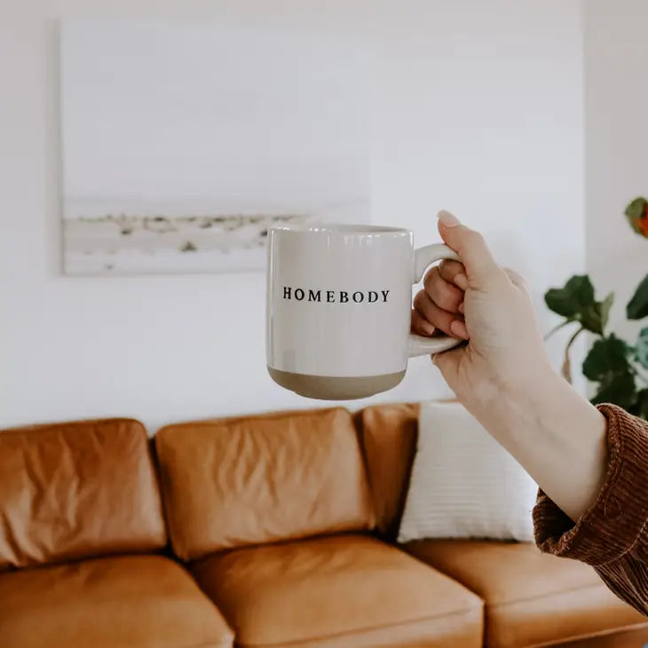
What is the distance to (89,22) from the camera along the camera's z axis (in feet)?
8.77

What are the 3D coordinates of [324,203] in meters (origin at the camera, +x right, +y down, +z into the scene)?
(0.00, -0.40, 3.00)

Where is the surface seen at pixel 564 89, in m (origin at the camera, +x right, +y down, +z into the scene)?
(0.89, -0.87, 3.37)

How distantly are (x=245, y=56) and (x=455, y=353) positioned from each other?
6.97 feet

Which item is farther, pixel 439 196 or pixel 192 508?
pixel 439 196

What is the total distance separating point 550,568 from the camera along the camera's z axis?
2424mm

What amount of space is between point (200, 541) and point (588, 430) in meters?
1.87

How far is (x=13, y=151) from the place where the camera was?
8.71 feet

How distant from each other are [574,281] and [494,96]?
0.73m

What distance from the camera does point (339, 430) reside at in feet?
9.36

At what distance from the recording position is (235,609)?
2225 mm

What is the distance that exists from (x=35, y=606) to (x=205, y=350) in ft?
3.30

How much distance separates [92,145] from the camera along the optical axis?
272 cm

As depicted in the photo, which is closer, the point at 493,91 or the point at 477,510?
the point at 477,510

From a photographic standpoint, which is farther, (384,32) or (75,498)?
(384,32)

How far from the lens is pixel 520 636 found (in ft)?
7.57

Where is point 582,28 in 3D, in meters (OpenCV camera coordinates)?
(0.96, -1.10, 3.38)

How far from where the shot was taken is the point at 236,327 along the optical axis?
9.65 ft

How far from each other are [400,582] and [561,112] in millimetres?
1920

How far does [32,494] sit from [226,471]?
21.5 inches

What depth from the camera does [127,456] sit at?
2607mm
